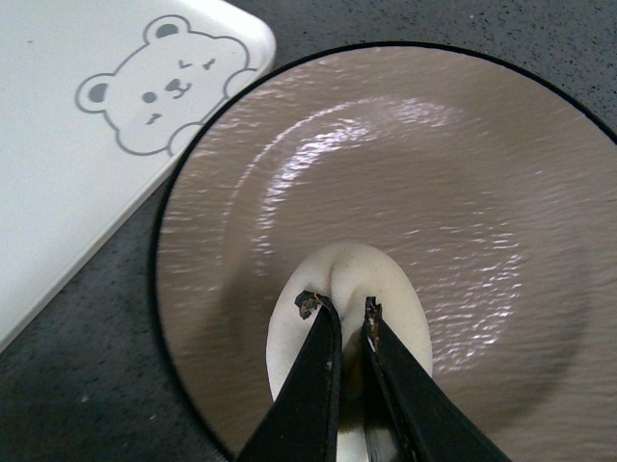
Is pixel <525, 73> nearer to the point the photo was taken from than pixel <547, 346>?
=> No.
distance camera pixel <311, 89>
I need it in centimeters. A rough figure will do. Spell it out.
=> Twenty centimetres.
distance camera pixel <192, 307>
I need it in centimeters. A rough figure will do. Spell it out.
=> Sixteen centimetres.
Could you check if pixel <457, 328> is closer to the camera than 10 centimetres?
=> No.
